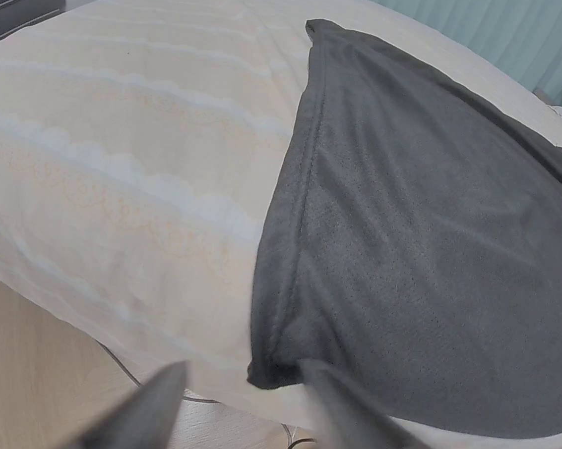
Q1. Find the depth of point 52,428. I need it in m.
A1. 0.283 metres or so.

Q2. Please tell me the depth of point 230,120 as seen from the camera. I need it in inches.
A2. Roughly 6.0 inches from the viewpoint.

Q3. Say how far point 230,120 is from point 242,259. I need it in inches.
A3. Looks like 3.7 inches.

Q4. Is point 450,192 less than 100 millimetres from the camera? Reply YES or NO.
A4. NO.

